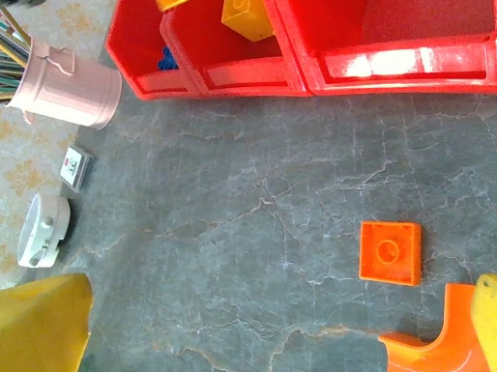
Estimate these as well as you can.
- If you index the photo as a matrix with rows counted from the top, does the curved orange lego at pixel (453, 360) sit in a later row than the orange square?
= yes
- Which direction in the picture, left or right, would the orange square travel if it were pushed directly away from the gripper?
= right
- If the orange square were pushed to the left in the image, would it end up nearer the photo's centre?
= yes
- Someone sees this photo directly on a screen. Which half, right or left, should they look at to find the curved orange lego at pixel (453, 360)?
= right
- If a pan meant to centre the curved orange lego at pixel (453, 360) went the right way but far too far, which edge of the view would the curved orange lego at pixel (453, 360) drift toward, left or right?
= left
